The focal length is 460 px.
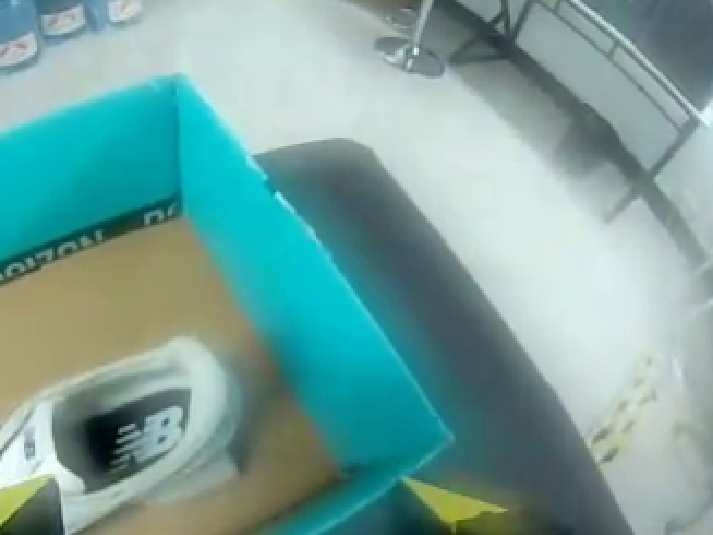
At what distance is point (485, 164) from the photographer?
1.905m

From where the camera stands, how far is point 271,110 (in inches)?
67.45

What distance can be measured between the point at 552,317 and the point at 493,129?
0.959 meters

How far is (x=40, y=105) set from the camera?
4.701 feet

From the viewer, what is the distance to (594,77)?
2.232m

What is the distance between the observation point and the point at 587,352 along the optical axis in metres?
1.550

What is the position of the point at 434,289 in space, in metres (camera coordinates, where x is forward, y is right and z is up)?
(0.442, 0.077, -0.020)

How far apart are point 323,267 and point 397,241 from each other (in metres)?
0.234

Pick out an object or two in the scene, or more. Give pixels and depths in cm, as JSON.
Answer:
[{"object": "teal shoebox", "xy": [291, 280], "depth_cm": 27.3}]

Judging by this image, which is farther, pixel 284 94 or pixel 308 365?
pixel 284 94

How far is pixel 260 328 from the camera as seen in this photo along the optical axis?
0.349 m

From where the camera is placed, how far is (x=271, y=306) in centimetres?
31.6

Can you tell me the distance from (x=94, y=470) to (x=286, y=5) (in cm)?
260.1

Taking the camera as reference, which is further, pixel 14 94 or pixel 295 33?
pixel 295 33

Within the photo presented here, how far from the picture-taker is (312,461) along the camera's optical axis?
31.4 centimetres

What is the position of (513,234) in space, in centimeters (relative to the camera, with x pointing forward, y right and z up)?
(172.6, 61.9, 13.5)

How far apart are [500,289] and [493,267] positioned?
0.085 m
